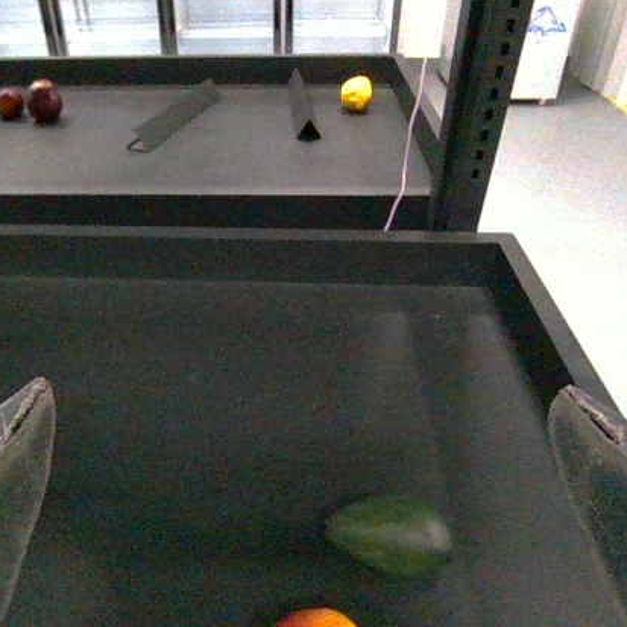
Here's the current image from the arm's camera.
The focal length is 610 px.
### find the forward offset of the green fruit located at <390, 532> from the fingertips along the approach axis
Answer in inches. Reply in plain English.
Along the gripper's pointing direction, the green fruit located at <390, 532> lies ahead of the fingertips by 8.7 in.

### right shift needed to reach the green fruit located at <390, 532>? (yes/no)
Yes.

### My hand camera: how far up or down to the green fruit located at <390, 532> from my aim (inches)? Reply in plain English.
The gripper-frame vertical offset from the gripper line to the green fruit located at <390, 532> comes out to 13.1 in down.

